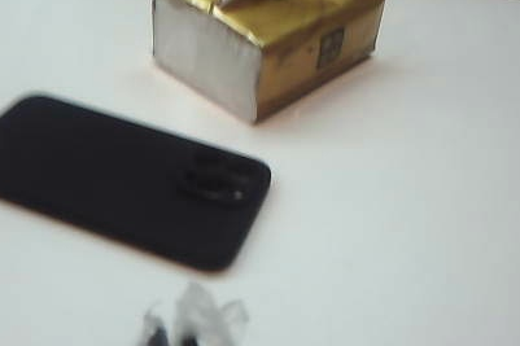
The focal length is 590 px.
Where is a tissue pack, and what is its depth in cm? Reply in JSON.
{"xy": [257, 52], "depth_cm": 33.9}
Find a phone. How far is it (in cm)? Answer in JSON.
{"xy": [175, 196], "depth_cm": 30.2}
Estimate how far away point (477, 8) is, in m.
0.526
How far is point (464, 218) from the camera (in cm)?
31.9
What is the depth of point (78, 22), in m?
0.460
